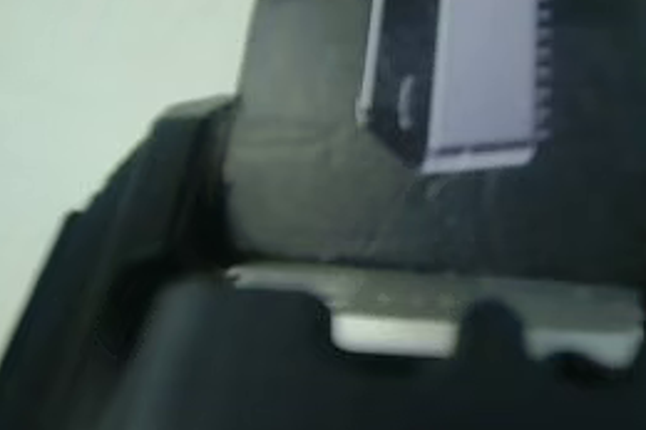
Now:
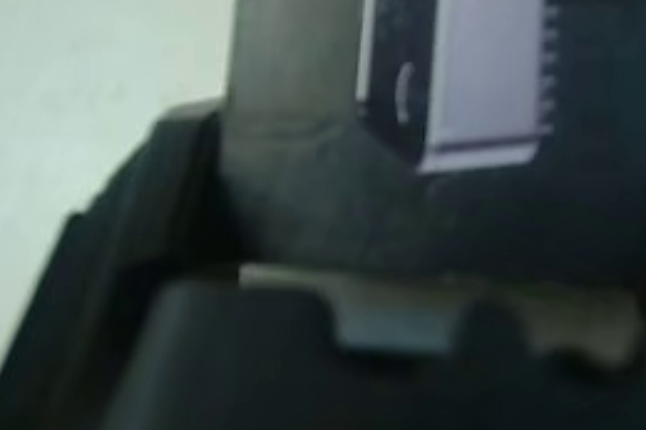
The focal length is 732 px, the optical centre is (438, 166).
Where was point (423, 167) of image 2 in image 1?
moved
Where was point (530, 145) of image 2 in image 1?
moved
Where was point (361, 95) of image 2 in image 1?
moved
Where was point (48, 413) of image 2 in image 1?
on the gripper
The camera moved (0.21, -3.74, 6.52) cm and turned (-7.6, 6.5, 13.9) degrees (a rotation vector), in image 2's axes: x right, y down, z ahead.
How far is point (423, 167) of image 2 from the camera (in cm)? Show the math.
In image 1: it moved, so can't triangulate
Depth ≈ 8.9 cm
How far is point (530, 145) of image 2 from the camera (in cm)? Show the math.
In image 1: it moved, so can't triangulate
Depth ≈ 8.9 cm
